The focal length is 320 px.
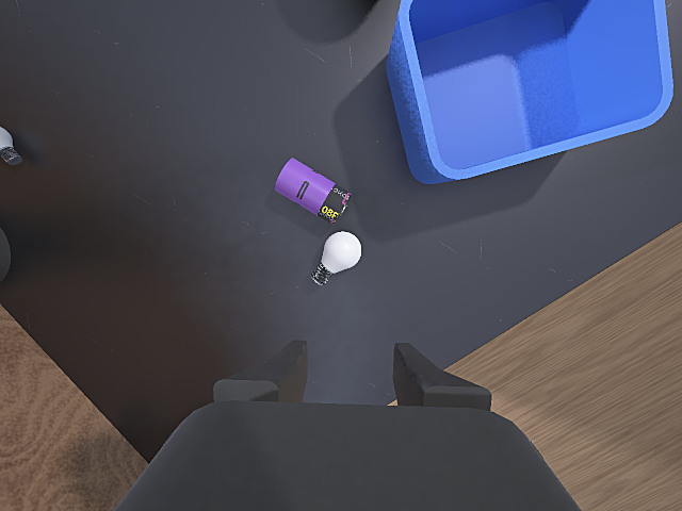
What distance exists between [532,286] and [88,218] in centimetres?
44.2

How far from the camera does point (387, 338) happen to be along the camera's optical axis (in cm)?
32.6

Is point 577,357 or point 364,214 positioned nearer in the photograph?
point 364,214

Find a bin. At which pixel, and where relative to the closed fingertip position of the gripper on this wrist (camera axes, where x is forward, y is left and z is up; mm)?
(522,79), offset (146, -153, 195)

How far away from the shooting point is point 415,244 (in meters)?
0.308

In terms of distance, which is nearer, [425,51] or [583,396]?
[425,51]

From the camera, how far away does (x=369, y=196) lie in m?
0.302

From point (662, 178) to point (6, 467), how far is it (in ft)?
2.047

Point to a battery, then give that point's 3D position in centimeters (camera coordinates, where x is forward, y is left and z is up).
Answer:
(312, 191), at (27.0, 2.4, 5.5)

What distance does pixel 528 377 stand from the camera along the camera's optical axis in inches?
42.87

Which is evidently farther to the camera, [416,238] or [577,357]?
[577,357]

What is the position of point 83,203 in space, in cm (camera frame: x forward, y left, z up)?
(31.4, 25.4, 5.1)

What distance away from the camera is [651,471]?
113.4 centimetres

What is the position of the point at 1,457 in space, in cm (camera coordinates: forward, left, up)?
(26.9, 28.7, -17.0)

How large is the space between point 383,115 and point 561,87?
0.505 ft

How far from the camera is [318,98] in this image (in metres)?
0.288

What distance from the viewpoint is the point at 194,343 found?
0.336 meters

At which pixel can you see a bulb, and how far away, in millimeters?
[337,256], 278 millimeters

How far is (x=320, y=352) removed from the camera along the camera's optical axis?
0.332 metres

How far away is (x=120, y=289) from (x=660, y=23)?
478 mm
